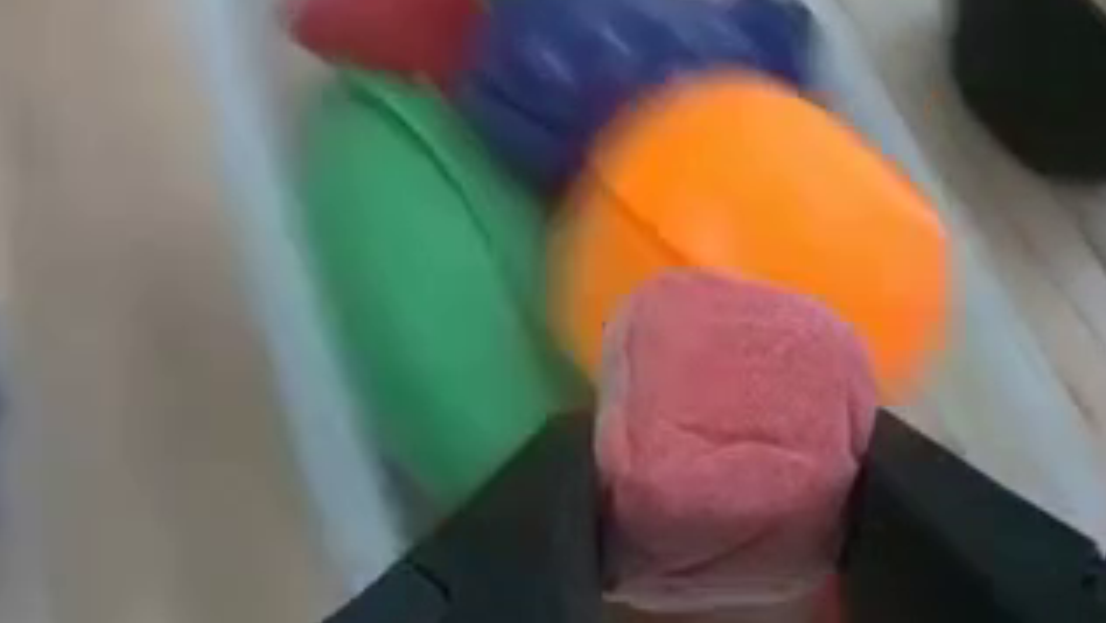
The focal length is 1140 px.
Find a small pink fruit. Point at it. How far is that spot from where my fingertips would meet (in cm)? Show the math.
Where the fingertips would meet: pixel (716, 455), depth: about 10.9 cm
Small pink fruit: pixel (729, 428), depth: about 9.3 cm
Forward = object depth - fingertip depth = 9.3 - 10.9 = -1.6 cm
Right of the fingertips: about 0.0 cm
Down from the fingertips: about -0.5 cm
Total distance = sqrt(forward^2 + right^2 + down^2) = sqrt((-1.6)^2 + 0.0^2 + (-0.5)^2) = 1.7 cm
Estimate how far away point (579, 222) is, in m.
0.151
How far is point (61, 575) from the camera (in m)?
0.177
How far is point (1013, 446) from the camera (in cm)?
25.8
